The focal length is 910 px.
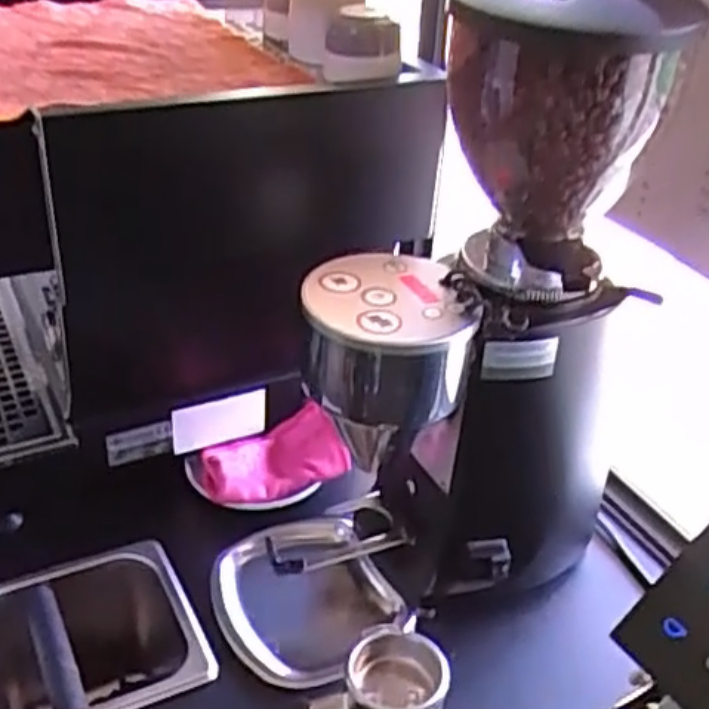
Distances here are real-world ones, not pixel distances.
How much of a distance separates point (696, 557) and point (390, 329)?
0.239 m

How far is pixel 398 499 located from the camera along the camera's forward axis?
0.751m

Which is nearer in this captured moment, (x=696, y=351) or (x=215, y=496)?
(x=696, y=351)

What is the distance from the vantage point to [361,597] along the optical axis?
800mm

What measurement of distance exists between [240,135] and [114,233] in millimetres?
210

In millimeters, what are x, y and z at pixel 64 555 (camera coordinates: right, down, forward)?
(-257, 178, 804)

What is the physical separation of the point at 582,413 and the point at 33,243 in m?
0.464

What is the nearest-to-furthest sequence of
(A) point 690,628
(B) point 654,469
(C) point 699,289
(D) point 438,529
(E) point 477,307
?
(A) point 690,628 < (E) point 477,307 < (C) point 699,289 < (D) point 438,529 < (B) point 654,469

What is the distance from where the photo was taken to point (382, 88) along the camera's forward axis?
726mm

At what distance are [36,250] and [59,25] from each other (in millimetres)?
228

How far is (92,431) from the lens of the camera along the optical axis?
0.814 meters

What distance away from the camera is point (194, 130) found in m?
0.700

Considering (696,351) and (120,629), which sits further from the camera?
(120,629)

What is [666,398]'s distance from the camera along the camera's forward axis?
2.493 feet

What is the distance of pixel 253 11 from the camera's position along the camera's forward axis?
970 mm

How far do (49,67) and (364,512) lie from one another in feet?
1.429

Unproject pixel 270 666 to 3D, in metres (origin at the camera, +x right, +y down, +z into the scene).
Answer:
(-0.065, 0.241, 0.699)

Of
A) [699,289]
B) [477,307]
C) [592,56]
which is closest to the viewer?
[592,56]

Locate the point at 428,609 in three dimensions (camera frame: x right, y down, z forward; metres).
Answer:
(0.061, 0.209, 0.745)

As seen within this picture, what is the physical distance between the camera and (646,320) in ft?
2.273

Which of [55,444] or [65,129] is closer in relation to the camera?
[65,129]

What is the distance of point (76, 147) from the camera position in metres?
0.690

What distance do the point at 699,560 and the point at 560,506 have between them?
0.374m
